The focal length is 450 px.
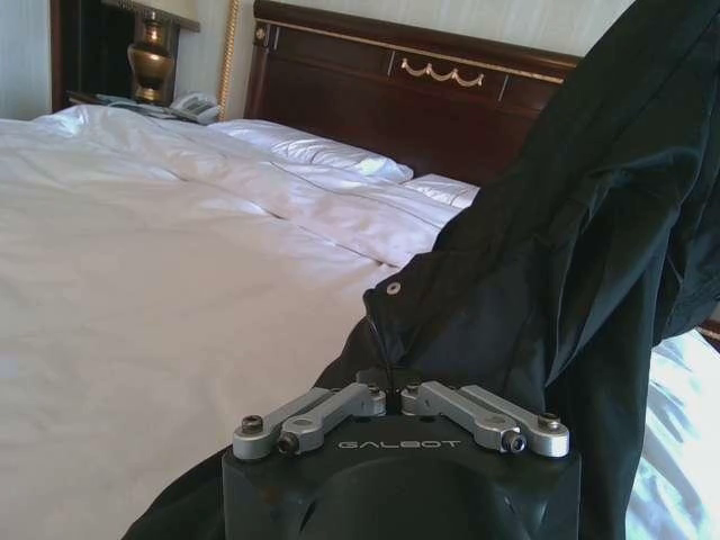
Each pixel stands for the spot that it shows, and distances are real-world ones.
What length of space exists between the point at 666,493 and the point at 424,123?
1.631 meters

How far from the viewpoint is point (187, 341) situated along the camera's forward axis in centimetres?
47.2

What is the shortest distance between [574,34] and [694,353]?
1335 mm

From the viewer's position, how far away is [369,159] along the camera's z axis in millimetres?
1729

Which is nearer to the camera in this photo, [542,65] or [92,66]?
[542,65]

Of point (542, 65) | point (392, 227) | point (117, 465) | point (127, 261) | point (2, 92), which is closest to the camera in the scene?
point (117, 465)

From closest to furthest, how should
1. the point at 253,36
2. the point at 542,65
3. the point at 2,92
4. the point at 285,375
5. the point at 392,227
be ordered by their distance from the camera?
the point at 285,375, the point at 392,227, the point at 542,65, the point at 253,36, the point at 2,92

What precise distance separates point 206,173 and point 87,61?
2684 mm

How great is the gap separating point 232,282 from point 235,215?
297mm

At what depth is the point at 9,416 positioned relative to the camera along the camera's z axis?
32.7cm

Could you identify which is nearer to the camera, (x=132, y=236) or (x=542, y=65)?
(x=132, y=236)

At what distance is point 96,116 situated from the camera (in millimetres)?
1368

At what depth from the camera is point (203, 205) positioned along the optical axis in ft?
2.868

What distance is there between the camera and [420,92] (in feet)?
5.967

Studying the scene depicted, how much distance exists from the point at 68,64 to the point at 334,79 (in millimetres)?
2150

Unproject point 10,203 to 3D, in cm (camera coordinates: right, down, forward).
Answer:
(-54.6, -11.3, 68.0)

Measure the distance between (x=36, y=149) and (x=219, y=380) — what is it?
94.0 cm

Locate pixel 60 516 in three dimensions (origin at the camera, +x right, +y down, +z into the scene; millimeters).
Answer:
(-188, 149, 272)

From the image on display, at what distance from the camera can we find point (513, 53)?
1.620 metres

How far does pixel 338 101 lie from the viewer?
6.554ft

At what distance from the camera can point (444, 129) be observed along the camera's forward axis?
180.9cm

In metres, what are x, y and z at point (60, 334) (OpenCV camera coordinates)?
(-0.295, 0.057, 0.427)
